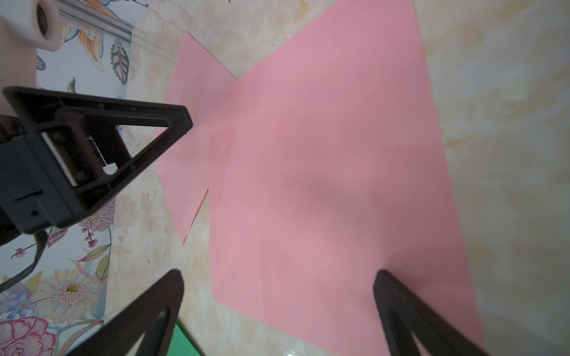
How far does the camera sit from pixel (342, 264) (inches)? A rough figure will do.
Roughly 4 inches from the viewpoint.
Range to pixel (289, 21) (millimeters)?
It's 146 millimeters away.
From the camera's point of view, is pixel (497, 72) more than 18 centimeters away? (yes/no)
no
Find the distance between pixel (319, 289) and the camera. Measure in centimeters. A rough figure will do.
Maybe 12 centimeters.
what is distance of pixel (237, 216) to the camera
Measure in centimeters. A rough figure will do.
Somewhere near 17 centimeters.
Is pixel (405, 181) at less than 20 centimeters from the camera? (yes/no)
yes
